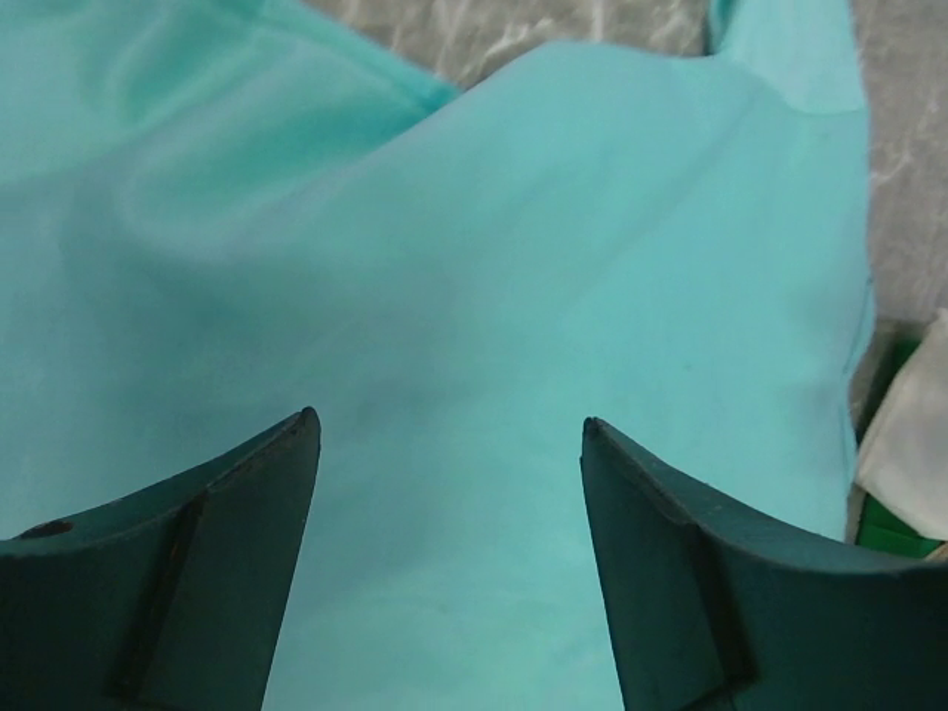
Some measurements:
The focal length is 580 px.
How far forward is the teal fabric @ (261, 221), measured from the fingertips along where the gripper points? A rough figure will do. around 0.08 metres
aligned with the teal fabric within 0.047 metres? no
